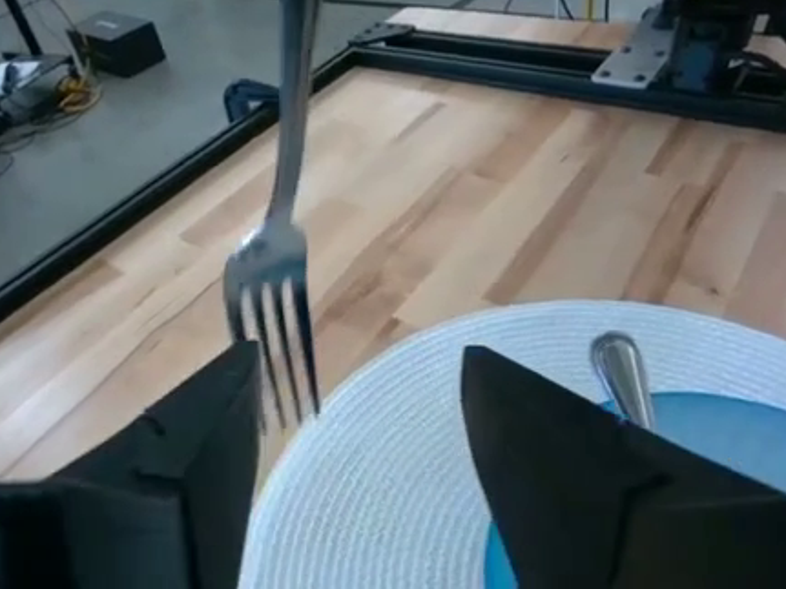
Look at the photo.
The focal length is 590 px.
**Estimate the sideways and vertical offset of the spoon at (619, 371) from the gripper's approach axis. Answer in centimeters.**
11.9cm right, 7.1cm down

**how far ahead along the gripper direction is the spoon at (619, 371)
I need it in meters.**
0.122m

